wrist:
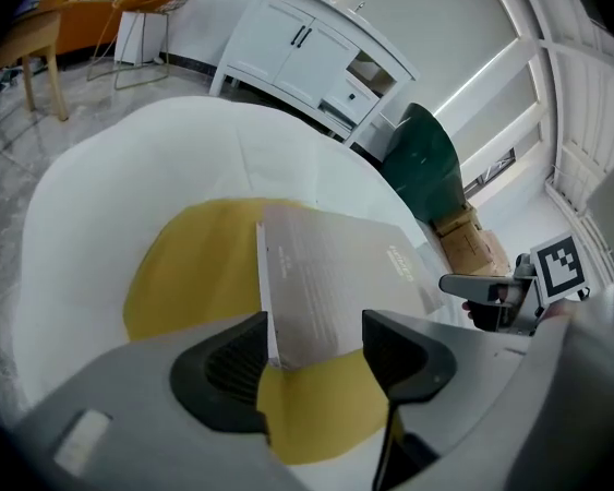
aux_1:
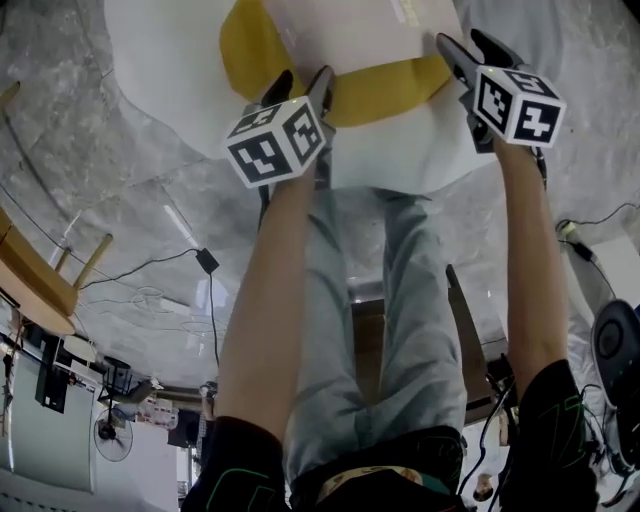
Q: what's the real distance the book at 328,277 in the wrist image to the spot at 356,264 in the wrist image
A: They're about 4.5 cm apart.
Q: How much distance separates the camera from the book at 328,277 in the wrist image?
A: It's roughly 16.4 cm from the lens.
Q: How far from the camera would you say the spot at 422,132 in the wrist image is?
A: I'd say 80.6 cm.
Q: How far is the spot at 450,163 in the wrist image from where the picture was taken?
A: Somewhere near 80.1 cm.
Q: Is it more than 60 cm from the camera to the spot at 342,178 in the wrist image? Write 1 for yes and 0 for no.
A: 0
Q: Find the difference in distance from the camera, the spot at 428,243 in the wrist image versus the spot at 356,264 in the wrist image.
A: My estimate is 27.7 cm.
